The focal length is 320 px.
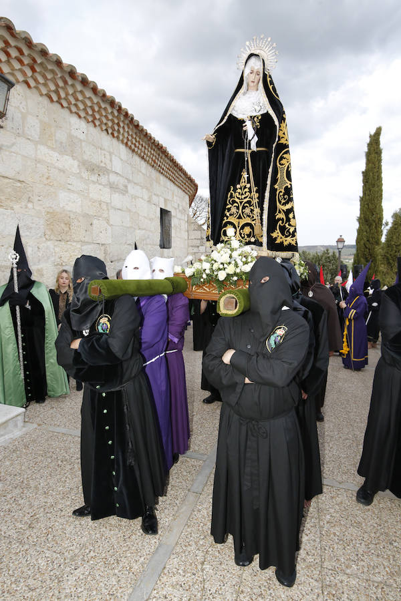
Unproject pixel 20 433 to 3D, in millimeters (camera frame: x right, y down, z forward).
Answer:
(-2334, 1727, 4156)

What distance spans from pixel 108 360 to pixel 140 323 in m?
0.54

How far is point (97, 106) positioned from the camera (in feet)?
20.8

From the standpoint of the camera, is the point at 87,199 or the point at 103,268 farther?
the point at 87,199

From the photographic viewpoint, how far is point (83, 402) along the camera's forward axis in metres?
2.66

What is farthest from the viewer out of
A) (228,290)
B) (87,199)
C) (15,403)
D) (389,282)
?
(389,282)

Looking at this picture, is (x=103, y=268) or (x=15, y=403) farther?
(x=15, y=403)

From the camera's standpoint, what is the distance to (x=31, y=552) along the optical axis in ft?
8.02

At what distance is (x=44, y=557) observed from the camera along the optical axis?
2398mm

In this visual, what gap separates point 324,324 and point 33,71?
5711 millimetres

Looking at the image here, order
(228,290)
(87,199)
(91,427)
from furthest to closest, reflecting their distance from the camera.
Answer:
(87,199) → (91,427) → (228,290)

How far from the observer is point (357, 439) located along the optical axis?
4129mm

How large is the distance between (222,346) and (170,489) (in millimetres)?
1885

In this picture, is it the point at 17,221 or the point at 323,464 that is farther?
the point at 17,221

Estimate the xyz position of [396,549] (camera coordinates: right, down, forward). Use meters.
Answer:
(1.51, 1.92, 2.47)

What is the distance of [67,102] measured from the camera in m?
5.82

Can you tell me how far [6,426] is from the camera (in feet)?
13.3

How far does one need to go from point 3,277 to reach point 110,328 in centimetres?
337

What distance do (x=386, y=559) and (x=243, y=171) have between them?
5.19 m

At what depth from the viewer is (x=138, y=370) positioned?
8.70ft

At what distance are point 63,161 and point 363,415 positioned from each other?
670 cm

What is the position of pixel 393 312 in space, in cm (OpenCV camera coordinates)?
(171, 10, 285)

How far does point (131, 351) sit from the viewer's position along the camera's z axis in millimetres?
2574
